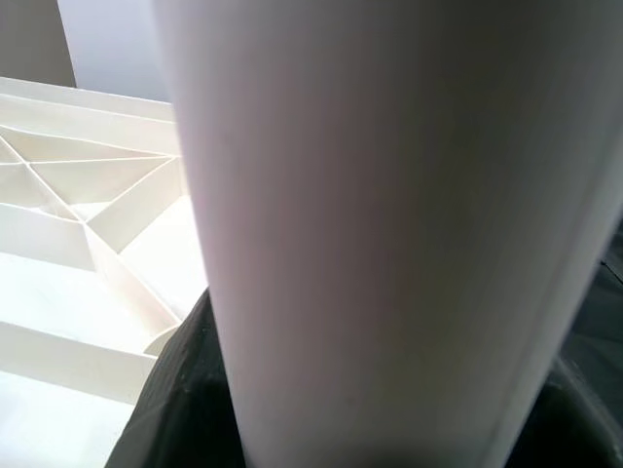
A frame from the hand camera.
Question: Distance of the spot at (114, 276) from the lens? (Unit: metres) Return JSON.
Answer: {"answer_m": 0.203}

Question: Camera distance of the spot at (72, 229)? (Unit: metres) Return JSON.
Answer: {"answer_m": 0.216}

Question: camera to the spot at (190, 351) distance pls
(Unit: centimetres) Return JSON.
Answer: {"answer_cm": 6.3}

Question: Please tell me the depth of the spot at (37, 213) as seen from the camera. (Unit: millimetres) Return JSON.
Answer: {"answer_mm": 220}

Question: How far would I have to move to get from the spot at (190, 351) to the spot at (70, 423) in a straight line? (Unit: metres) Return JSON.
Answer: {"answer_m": 0.116}

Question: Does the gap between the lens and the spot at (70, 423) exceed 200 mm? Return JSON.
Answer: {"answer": false}

